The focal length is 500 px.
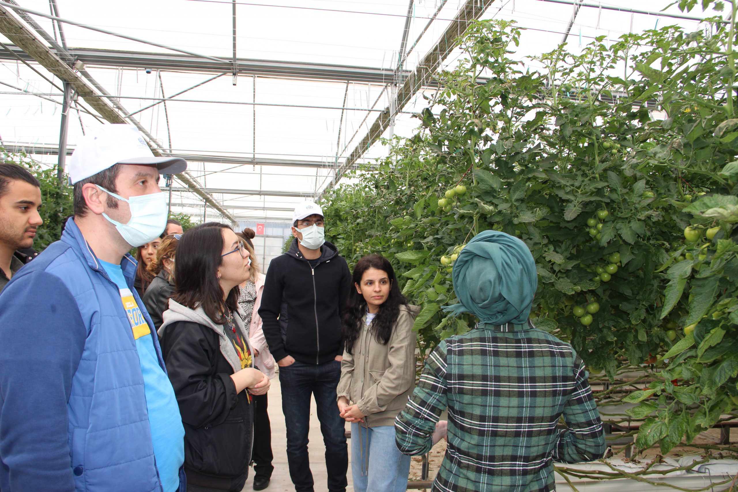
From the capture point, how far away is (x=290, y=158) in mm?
12211

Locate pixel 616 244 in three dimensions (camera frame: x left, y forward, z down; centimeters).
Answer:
(-88, 176, 0)

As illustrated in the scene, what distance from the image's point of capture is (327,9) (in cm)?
604

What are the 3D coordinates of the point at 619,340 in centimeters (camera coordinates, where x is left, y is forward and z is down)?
(-99, 196, 37)

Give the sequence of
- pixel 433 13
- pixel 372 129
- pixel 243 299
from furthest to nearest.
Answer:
pixel 372 129, pixel 433 13, pixel 243 299

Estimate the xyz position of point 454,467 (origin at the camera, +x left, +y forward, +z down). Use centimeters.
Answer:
(-24, 136, 61)

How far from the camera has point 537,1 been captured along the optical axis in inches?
186

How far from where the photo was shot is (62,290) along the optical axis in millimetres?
1064

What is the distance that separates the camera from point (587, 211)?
184cm

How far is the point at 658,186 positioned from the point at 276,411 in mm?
4399

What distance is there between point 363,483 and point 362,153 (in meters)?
6.27

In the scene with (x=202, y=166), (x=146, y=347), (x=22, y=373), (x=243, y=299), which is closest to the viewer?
(x=22, y=373)

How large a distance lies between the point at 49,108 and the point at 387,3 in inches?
245

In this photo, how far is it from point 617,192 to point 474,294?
81 cm

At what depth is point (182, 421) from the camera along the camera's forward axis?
1645 millimetres

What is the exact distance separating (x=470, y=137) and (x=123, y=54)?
21.2 feet

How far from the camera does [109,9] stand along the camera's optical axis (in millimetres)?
6160

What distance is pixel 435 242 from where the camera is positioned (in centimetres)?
209

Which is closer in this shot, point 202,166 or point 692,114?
point 692,114

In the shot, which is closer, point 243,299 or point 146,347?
point 146,347

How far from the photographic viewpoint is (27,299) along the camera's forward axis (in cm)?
102

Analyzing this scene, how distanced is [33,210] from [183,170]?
914 millimetres

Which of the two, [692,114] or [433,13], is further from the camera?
[433,13]
